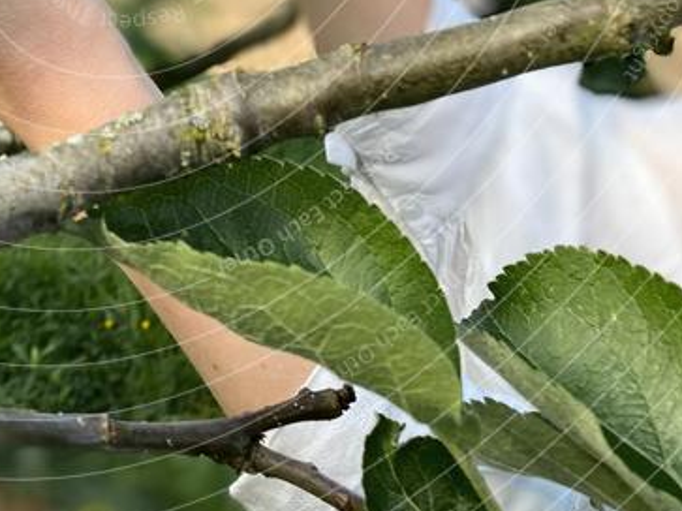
1. How long is the green leaf at (310,322) physically?
9.4cm.
2. camera to the green leaf at (310,322) distance pls
63.6cm.
